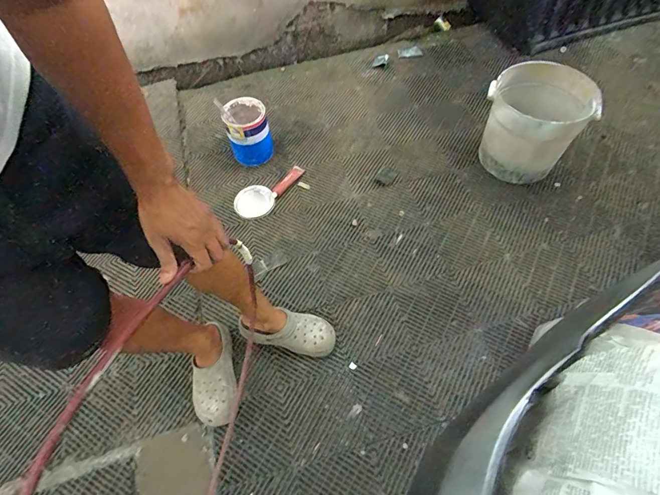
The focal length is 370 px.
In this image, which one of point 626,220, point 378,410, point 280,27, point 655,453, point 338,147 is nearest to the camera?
point 655,453

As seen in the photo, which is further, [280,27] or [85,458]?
[280,27]

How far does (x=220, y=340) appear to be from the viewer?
108.3cm

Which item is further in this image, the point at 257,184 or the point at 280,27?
the point at 280,27

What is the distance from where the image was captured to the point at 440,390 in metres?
1.041

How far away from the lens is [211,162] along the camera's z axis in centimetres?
171.0

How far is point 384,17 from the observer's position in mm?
2280

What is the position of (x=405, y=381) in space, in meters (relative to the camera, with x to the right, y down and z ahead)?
(0.215, 0.378, 1.053)

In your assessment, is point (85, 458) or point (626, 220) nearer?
point (85, 458)

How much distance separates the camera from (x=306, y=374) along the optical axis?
1.085 meters

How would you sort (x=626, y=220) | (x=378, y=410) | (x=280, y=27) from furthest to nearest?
(x=280, y=27)
(x=626, y=220)
(x=378, y=410)

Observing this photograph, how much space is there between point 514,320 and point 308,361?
2.110 feet

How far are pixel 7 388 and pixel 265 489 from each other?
0.848m

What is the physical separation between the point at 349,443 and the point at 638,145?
1.173 meters

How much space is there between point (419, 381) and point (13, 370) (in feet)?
4.037

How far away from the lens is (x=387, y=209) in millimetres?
1408

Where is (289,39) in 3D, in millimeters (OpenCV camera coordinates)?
(-226, -1164, 2079)

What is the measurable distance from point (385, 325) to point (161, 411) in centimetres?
69.6

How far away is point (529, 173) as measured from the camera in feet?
4.550

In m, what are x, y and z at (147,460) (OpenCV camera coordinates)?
(-0.494, 0.579, 1.009)

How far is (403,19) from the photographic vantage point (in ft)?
7.115

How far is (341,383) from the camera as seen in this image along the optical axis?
1.068 metres

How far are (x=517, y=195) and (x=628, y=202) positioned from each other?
1.166 ft
